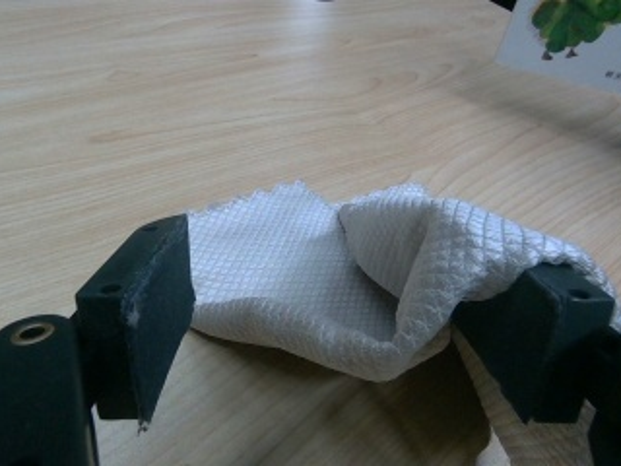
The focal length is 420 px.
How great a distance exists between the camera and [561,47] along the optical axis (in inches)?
11.85

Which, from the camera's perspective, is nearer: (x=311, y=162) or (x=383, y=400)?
(x=383, y=400)

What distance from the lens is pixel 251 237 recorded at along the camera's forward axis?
0.181m

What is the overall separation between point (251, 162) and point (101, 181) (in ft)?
0.248

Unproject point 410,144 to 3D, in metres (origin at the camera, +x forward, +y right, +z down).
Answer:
(0.273, 0.063, -0.056)

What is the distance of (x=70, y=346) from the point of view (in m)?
0.059

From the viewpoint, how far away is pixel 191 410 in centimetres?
13.4

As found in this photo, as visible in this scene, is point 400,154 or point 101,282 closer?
point 101,282

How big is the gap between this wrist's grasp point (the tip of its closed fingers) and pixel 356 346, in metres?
0.024

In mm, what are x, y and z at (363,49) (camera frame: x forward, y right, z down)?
(361, 45, -156)

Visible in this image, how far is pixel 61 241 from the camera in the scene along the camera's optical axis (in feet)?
0.542

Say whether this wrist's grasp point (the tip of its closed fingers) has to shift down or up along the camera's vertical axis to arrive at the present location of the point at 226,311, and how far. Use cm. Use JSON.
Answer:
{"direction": "down", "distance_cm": 2.0}

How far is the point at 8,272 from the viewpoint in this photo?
151 mm

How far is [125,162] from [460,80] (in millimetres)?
282

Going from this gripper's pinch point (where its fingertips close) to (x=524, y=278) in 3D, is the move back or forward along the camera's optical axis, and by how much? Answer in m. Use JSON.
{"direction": "back", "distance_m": 0.035}

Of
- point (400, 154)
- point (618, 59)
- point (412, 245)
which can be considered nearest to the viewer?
point (412, 245)

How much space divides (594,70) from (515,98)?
0.063 metres

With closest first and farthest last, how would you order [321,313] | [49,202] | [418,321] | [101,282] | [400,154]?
1. [101,282]
2. [418,321]
3. [321,313]
4. [49,202]
5. [400,154]

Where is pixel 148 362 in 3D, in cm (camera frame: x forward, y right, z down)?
(7.2, -2.8, 2.3)

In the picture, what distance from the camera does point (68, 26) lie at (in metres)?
0.282

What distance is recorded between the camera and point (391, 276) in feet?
0.450

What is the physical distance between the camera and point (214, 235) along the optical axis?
179 mm

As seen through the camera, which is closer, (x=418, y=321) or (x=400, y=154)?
(x=418, y=321)

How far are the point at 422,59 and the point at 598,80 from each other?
0.132 metres

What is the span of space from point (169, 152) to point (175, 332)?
0.152 metres

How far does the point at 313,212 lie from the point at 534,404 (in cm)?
13.5

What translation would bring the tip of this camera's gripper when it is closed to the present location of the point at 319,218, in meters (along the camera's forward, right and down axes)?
(0.082, 0.002, -0.014)
